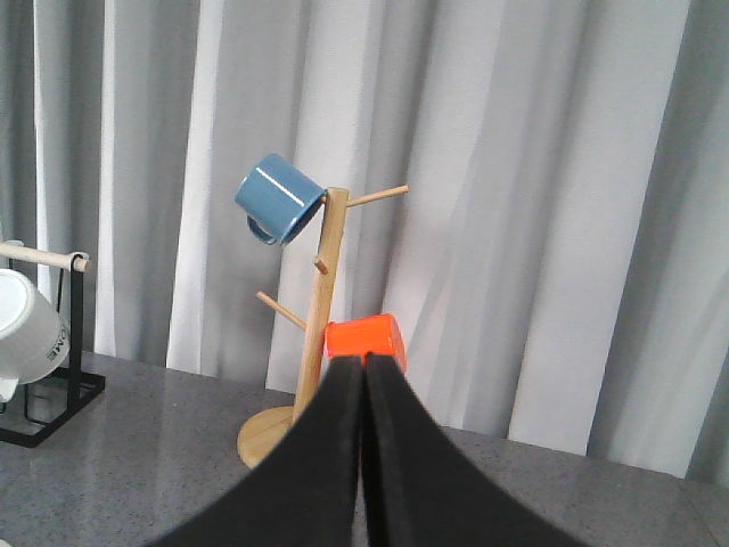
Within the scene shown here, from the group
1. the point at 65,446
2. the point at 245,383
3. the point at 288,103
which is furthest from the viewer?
the point at 245,383

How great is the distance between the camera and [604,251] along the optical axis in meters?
0.620

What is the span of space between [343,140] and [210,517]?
0.601 m

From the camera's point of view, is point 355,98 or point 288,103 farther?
point 288,103

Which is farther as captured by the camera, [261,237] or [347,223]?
[347,223]

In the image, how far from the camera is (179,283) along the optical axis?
71.7 centimetres

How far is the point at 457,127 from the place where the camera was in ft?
2.011

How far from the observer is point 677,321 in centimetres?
63.4

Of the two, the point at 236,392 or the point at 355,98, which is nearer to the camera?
the point at 355,98

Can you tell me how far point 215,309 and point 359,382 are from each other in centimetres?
66.1

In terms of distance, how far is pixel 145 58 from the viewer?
66.0 cm

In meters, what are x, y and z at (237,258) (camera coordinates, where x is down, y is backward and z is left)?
(-0.003, -0.727, 0.160)

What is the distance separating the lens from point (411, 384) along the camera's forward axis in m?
0.702

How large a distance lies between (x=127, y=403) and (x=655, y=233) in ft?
2.068

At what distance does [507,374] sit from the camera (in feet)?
2.333

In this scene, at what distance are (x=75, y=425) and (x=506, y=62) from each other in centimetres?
59.2

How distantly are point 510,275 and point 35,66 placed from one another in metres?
0.602

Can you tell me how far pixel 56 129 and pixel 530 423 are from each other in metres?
0.680

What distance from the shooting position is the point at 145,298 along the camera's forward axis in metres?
0.755

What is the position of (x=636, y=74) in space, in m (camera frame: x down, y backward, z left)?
(-0.188, -0.574, -0.279)

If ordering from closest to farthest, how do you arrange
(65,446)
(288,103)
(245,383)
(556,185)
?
(65,446) → (556,185) → (288,103) → (245,383)

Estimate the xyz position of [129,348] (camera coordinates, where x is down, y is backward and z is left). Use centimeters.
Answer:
(11.9, -76.2, 31.2)

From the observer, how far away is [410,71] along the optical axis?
0.647m
